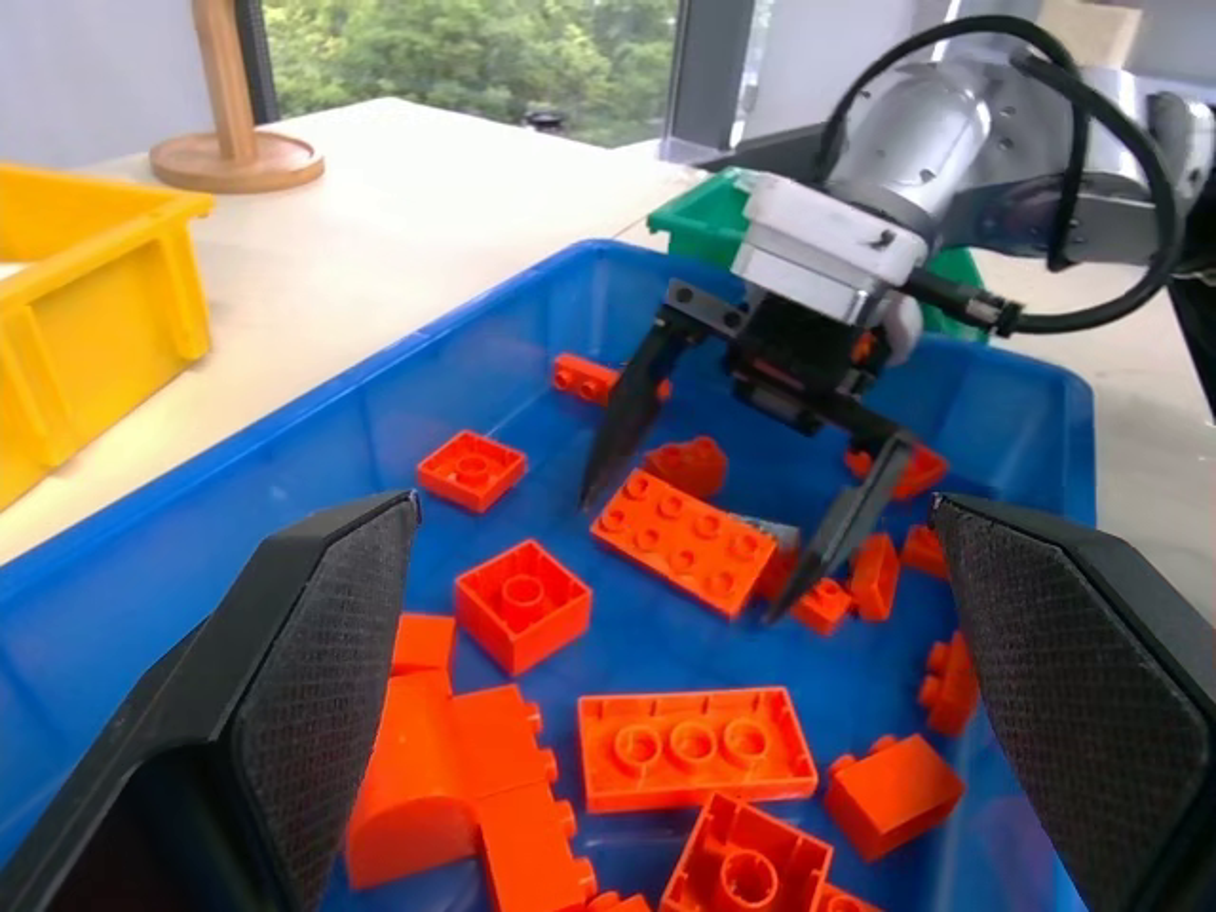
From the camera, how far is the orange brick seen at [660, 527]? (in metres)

0.26 m

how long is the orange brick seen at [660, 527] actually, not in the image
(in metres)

0.06 m

